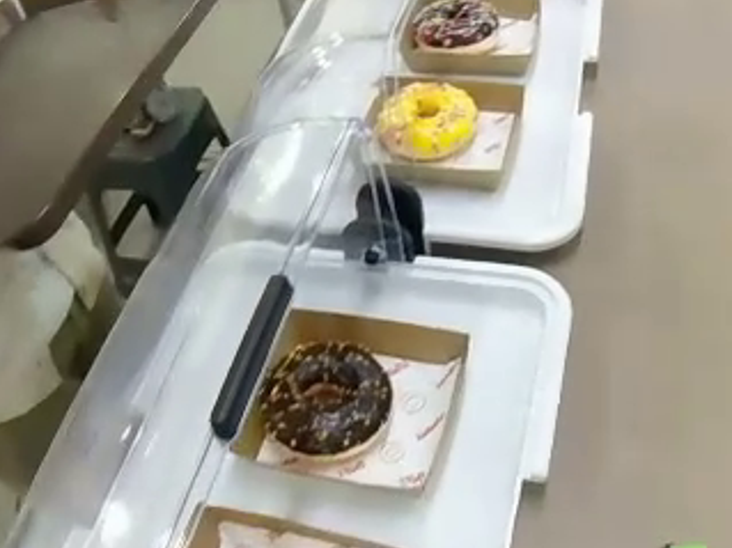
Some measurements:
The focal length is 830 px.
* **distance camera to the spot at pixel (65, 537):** 0.38 metres
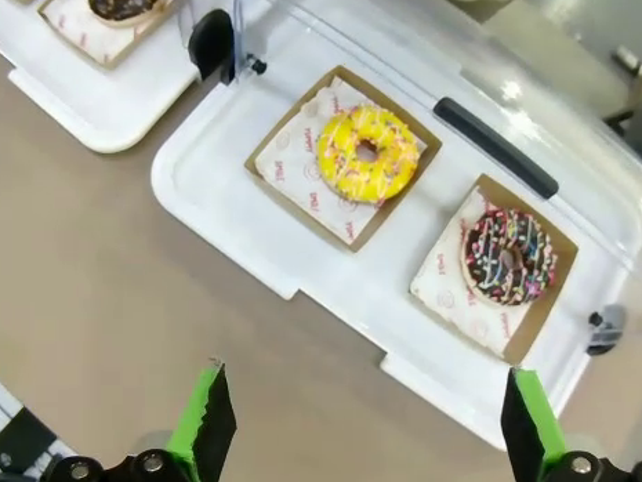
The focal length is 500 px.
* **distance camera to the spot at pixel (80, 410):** 0.42 metres
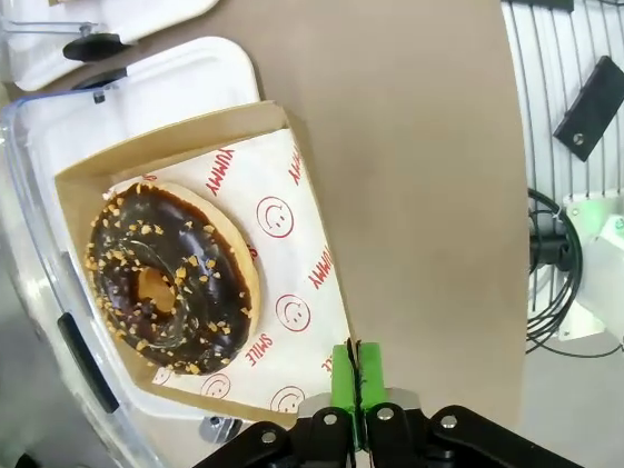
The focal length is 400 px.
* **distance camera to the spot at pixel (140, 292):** 0.17 metres
